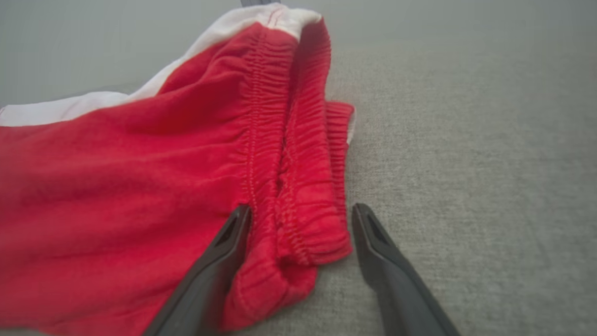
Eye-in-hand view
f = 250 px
- Is the spot at (434, 251) nearer to the camera than the spot at (156, 121), or the other way round?
- The spot at (434, 251) is closer to the camera.
- Estimate the camera's range to the gathered waistband at (288, 139).
- Around 111 mm.
- What's the distance to the spot at (387, 82) from the camera position?
- About 164 mm from the camera.
- Let me know the depth of the spot at (400, 93).
- 152 mm or so.
